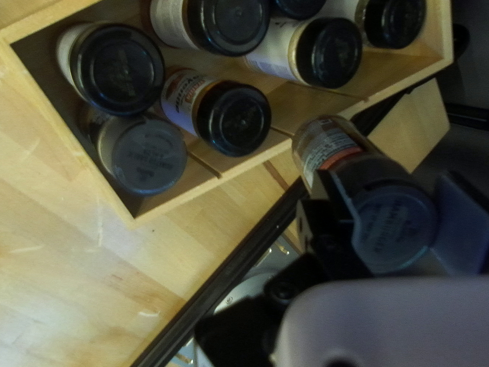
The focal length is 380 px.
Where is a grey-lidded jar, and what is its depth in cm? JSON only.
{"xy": [147, 156], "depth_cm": 20.2}
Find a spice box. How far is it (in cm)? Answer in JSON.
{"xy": [297, 104], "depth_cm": 32.0}
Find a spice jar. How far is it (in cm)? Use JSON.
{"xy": [332, 148], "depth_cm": 19.0}
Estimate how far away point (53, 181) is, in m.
0.300
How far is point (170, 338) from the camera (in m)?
0.406
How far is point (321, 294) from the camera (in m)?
0.092
